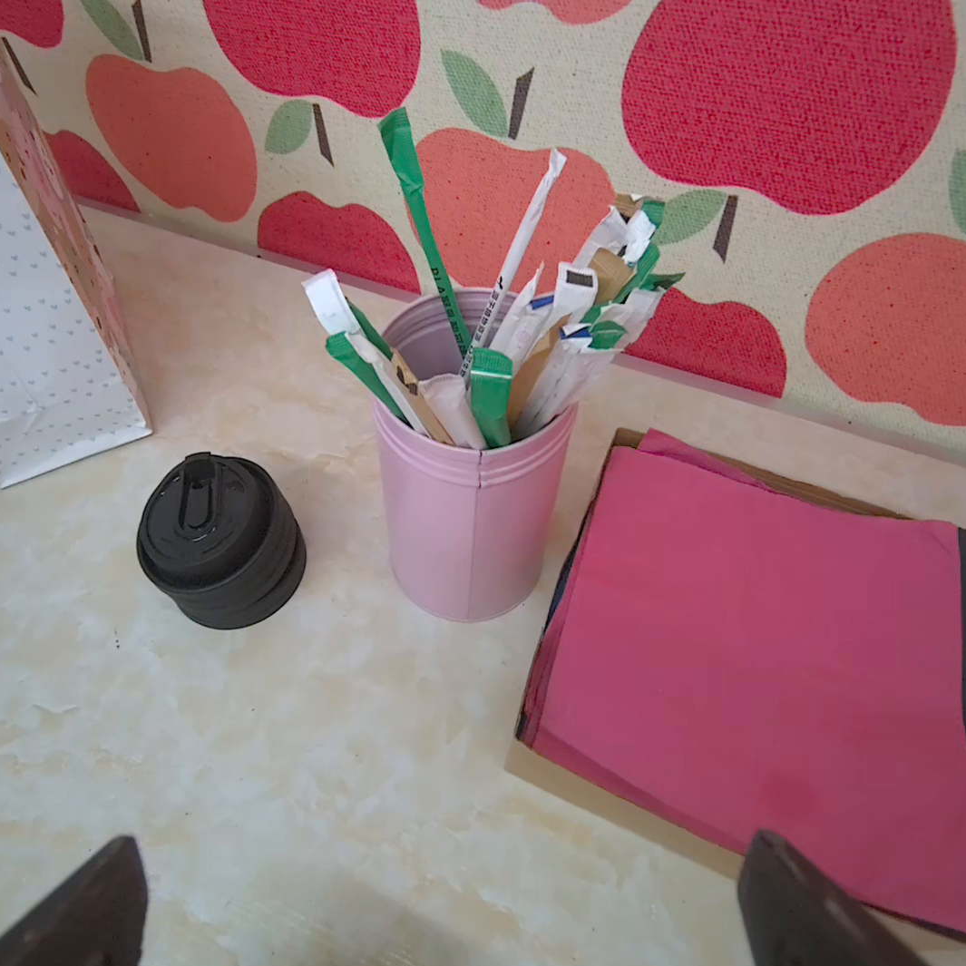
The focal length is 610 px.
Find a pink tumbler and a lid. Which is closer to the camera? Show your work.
Pink tumbler: at (464, 501), depth ≈ 29.2 cm
Lid: at (210, 508), depth ≈ 36.2 cm
Depths: 29.2 < 36.2
Closer to the camera: pink tumbler
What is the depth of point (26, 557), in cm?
41.7
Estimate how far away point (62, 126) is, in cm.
63.4
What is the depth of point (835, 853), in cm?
27.7
